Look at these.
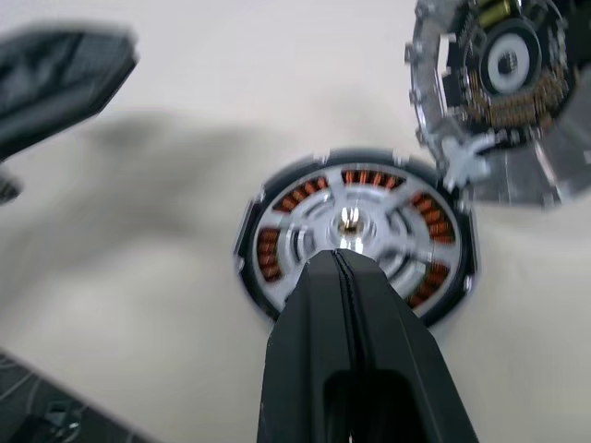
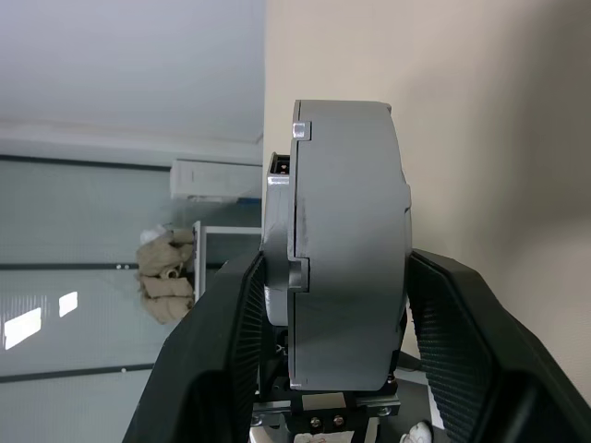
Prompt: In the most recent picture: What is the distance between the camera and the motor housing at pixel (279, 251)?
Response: From the lens, the motor housing at pixel (279, 251) is about 9.4 centimeters away.

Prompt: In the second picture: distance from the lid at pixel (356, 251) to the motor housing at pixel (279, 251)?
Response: In the real scene, the lid at pixel (356, 251) and the motor housing at pixel (279, 251) are separated by 2.0 centimeters, point to point.

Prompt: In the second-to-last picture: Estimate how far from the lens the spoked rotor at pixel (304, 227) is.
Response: In camera coordinates, the spoked rotor at pixel (304, 227) has a depth of 14.5 centimeters.

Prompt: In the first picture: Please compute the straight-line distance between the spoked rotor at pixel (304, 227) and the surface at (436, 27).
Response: The 3D distance between the spoked rotor at pixel (304, 227) and the surface at (436, 27) comes to 9.1 centimeters.

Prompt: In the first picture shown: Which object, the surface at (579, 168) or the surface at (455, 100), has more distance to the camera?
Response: Comparing the surface at (455, 100) and the surface at (579, 168), the more distant object is the surface at (455, 100).

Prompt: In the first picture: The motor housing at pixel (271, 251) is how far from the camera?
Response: The motor housing at pixel (271, 251) is at a depth of 14.3 centimeters.

